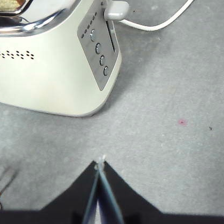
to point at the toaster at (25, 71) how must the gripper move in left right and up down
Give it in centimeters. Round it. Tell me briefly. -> Translate 9 cm to the left and 2 cm up.
